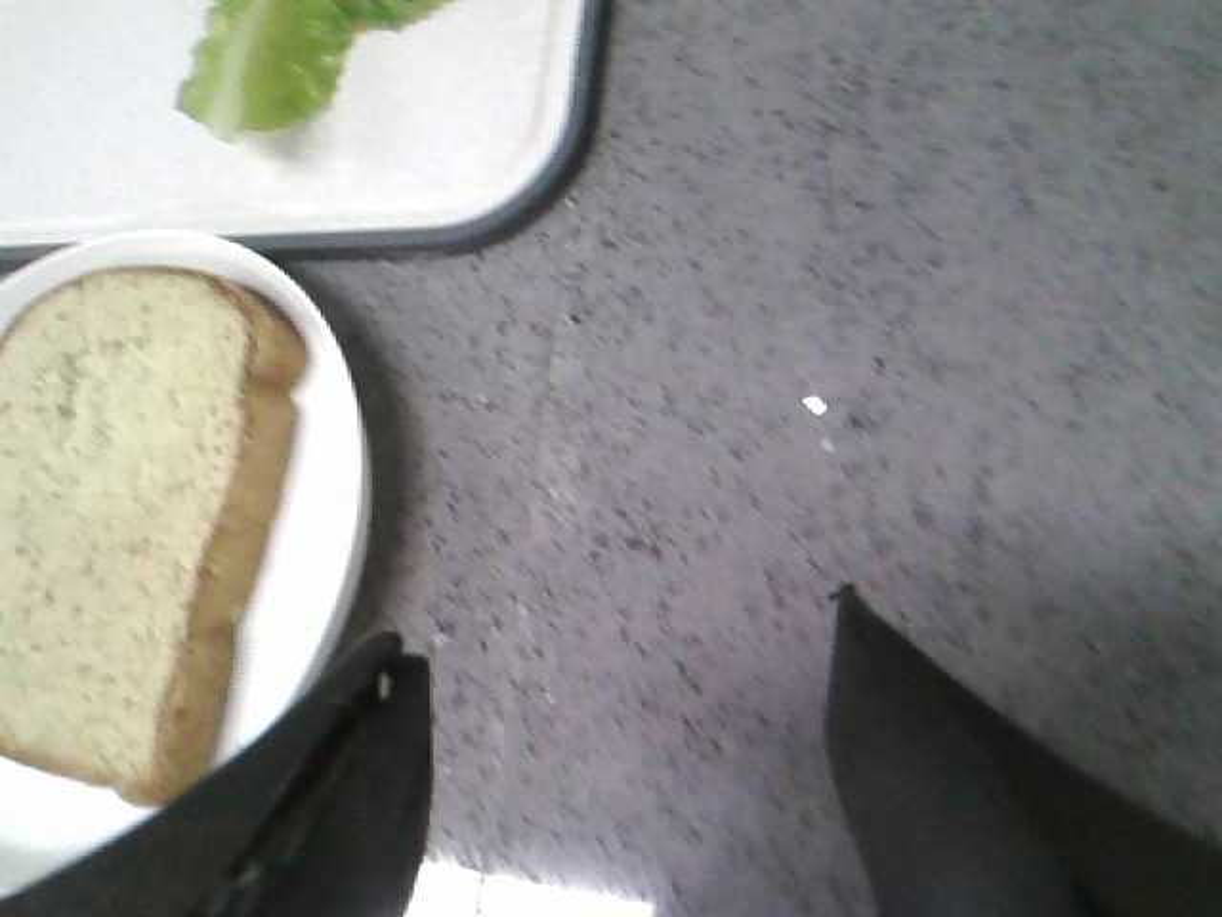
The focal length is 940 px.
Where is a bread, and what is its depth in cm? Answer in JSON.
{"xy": [149, 419], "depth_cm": 26.1}
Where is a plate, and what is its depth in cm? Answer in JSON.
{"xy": [52, 816], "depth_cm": 24.6}
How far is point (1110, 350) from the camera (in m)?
0.223
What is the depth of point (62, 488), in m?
0.261
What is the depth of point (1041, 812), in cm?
7.2
